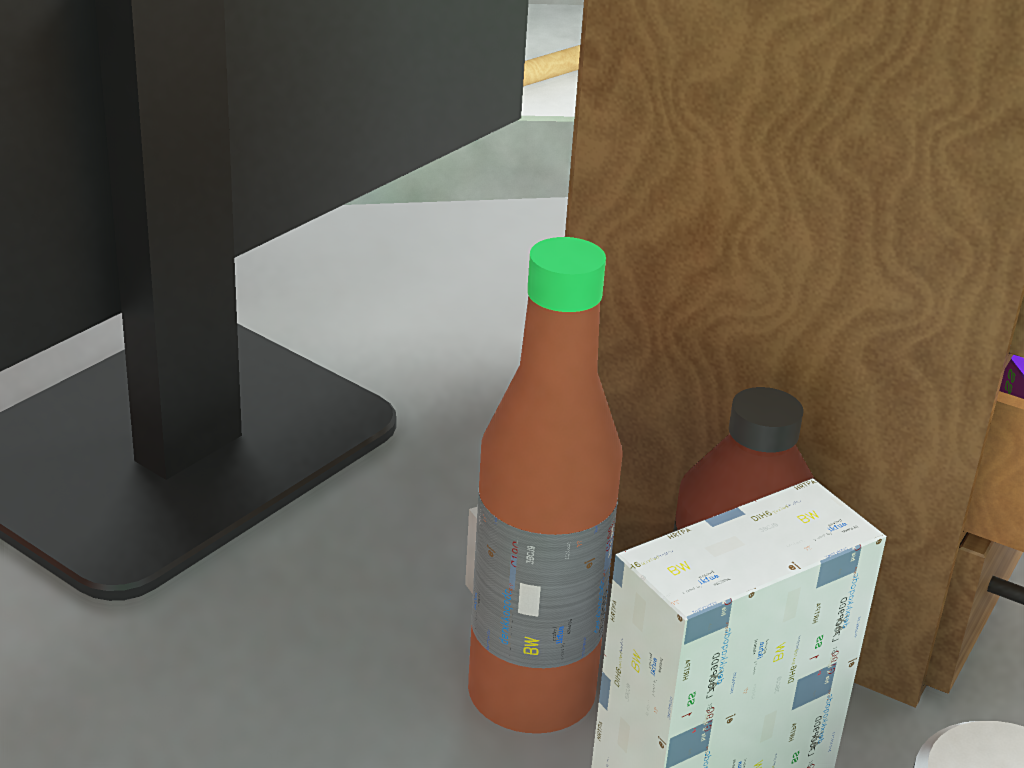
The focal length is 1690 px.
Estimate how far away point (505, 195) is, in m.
2.09
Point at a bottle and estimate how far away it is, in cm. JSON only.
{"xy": [547, 507], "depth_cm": 69.5}
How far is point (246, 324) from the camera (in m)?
1.04
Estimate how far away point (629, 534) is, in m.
0.83
